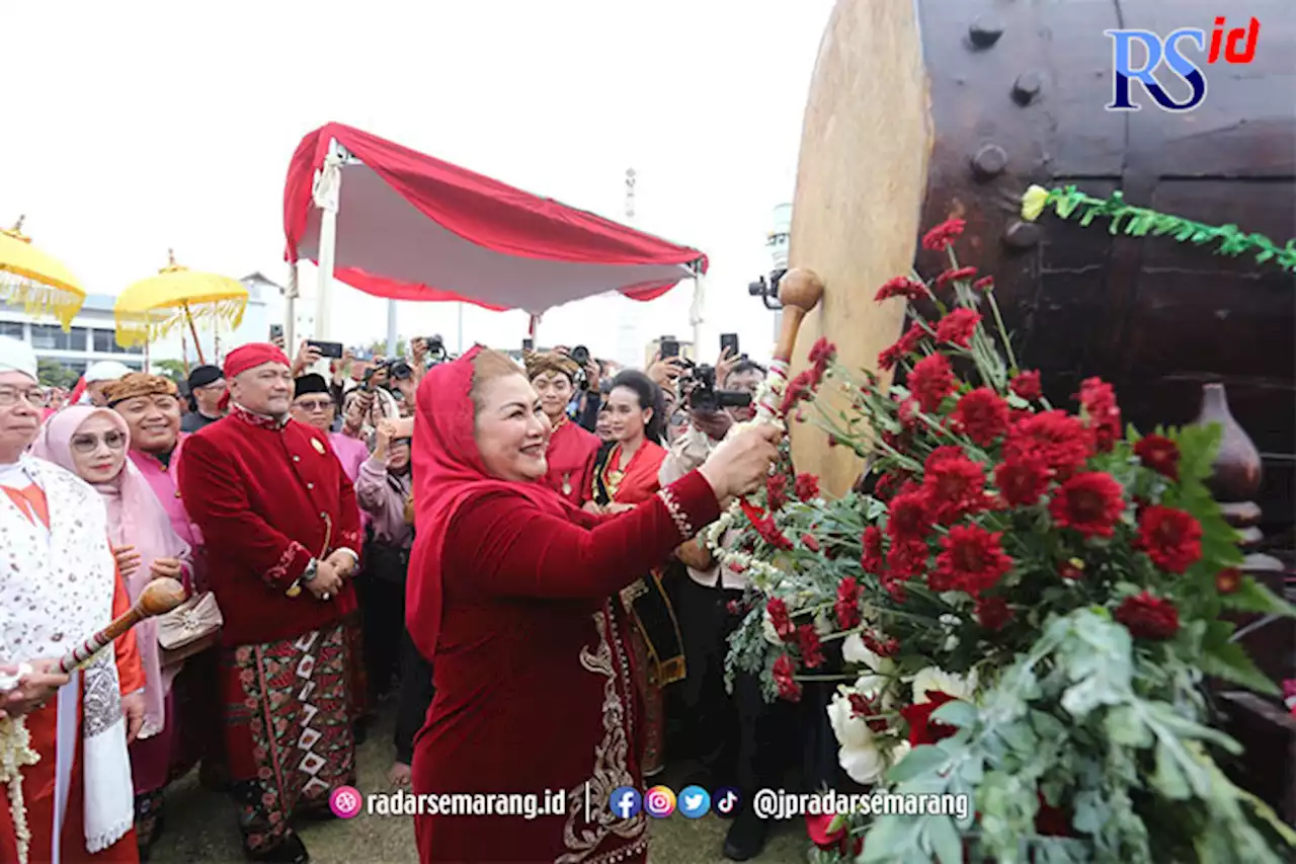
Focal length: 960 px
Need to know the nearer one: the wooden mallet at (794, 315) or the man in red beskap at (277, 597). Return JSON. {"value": "wooden mallet"}
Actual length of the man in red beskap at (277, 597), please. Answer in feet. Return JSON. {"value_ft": 5.6}
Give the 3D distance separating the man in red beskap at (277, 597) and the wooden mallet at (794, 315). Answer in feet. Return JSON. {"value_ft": 7.0}
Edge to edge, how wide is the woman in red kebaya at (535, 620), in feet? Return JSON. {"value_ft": 1.5}
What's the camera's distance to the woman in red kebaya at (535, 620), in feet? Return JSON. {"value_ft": 6.6}
